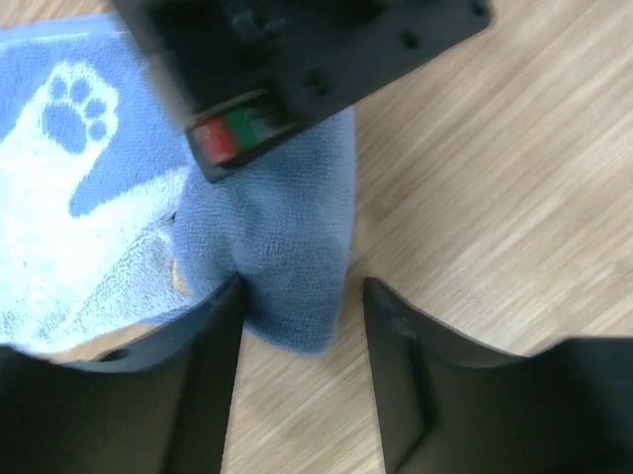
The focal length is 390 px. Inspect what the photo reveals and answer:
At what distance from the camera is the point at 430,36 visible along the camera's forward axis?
61 mm

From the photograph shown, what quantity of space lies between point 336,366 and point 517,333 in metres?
0.07

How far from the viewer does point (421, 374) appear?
0.07 meters

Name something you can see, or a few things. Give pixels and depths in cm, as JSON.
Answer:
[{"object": "towel", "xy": [288, 238], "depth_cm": 12.4}]

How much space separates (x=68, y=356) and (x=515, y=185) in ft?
0.67

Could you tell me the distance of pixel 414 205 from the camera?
0.15m

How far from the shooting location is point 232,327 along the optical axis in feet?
0.35

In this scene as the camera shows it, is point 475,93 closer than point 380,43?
No

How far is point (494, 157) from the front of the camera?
0.14 meters

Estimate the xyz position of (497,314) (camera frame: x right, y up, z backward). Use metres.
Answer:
(0.068, -0.028, -0.146)

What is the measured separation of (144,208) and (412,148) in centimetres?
10.5

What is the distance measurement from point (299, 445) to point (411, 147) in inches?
5.14

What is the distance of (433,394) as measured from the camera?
0.06 metres

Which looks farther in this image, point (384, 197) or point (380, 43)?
point (384, 197)

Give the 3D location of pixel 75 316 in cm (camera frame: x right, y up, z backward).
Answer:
(-9.4, -3.0, -15.0)

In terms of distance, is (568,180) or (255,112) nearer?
(255,112)

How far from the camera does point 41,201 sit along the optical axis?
0.16m

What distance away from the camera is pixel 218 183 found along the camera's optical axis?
0.422 ft
